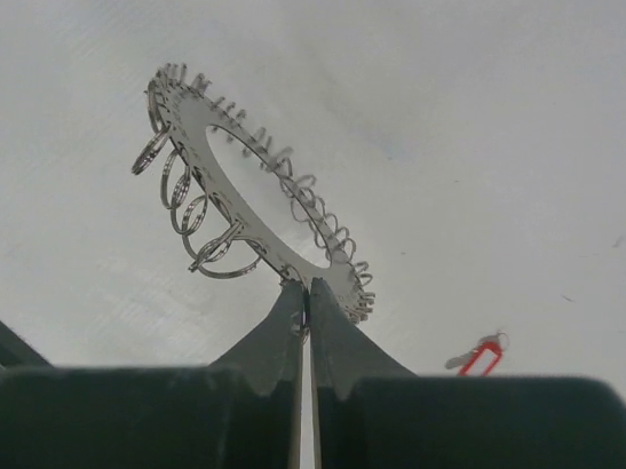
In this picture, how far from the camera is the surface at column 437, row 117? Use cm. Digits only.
35.5
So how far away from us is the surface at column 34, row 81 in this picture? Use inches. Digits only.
12.0
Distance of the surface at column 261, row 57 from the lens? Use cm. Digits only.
32.7
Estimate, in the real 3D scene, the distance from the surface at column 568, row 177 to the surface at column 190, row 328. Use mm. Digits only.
339
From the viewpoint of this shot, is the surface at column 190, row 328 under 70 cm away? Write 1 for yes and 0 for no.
1
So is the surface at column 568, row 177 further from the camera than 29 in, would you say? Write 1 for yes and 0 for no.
0
